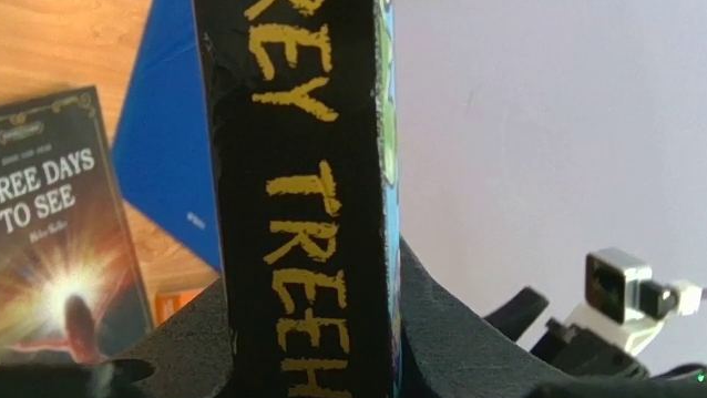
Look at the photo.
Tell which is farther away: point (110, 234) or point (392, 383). point (110, 234)
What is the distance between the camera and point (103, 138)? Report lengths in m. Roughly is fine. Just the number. 0.52
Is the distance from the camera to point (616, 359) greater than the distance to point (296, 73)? yes
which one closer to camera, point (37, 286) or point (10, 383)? point (10, 383)
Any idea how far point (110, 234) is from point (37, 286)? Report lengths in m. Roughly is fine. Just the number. 0.08
